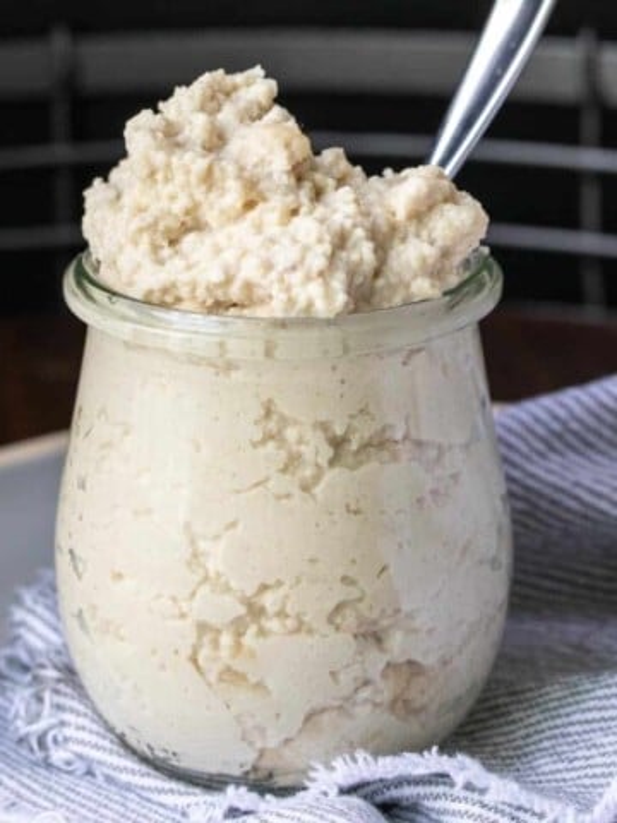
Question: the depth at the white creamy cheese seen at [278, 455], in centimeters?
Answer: 40.1 centimeters

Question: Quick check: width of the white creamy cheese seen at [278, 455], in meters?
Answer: 0.067 meters

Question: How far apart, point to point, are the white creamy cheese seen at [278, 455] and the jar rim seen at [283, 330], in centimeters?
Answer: 2.1 centimeters

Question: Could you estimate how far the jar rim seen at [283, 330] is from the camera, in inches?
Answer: 15.5 inches

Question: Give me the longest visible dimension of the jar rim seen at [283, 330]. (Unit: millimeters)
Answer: 65 millimeters

